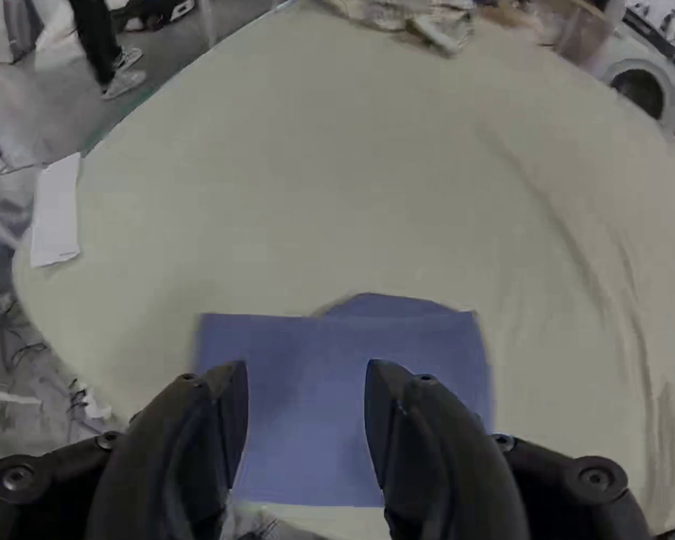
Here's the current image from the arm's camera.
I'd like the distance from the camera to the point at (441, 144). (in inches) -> 14.4 in.
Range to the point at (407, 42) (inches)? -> 18.9 in.
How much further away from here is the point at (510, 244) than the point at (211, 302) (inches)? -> 2.7 in.
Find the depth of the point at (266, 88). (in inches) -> 14.8 in.
